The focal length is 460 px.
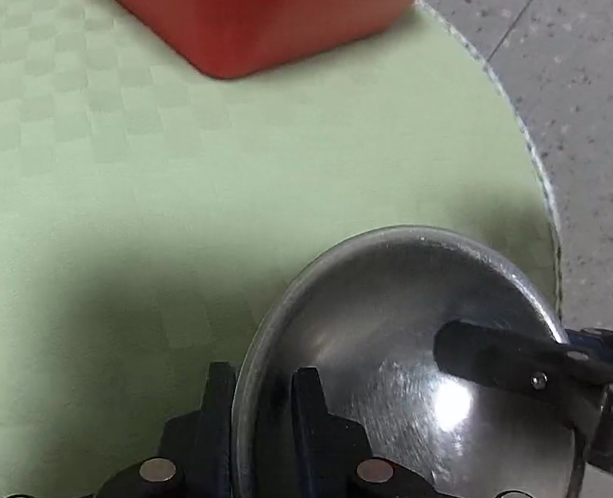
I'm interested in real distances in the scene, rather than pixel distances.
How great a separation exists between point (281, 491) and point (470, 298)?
3.22 inches

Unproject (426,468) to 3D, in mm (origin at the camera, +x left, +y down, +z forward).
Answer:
(-38, 67, 129)

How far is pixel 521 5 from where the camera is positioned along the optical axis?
0.400 meters

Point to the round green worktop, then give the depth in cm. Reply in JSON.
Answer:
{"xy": [34, 203], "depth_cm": 17.1}

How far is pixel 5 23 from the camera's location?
0.691 feet

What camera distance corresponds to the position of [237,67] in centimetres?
22.4

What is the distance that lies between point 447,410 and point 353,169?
0.447ft

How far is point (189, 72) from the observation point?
0.758ft

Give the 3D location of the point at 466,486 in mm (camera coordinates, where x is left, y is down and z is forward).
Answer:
(-52, 74, 126)

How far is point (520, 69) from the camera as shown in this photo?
17.61 inches

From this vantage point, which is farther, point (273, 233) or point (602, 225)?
point (602, 225)

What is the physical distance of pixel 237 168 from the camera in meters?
0.213

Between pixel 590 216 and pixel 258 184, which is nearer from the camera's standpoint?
pixel 258 184

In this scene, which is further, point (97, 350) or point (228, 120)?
point (228, 120)

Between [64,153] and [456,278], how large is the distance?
6.77 inches

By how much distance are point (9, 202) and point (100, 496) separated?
15.2 centimetres

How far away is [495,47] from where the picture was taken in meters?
0.447

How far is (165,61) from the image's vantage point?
0.230m
